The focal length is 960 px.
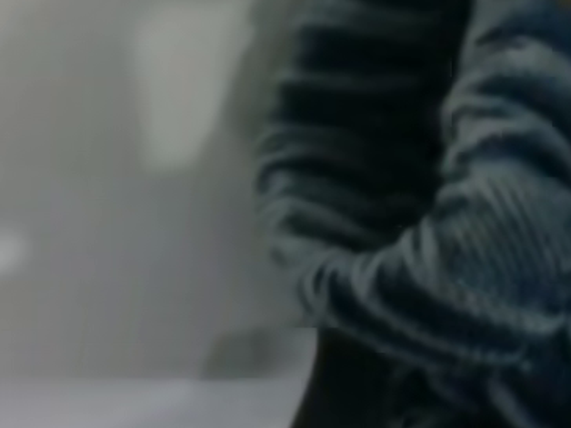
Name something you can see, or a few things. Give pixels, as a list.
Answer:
- gathered band (501, 168)

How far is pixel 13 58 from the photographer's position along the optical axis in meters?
0.103

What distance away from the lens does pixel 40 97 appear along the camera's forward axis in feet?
0.344

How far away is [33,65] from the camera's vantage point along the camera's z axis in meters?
0.104

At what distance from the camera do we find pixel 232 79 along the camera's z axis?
112 millimetres

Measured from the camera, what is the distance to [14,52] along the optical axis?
103 millimetres

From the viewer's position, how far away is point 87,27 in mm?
106

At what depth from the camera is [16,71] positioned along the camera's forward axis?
0.104 m

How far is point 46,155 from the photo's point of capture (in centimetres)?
10.6

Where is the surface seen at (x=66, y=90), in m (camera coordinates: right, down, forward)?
(-0.024, -0.014, 0.106)

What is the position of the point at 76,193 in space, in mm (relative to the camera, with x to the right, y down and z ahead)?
(-24, -2, 108)
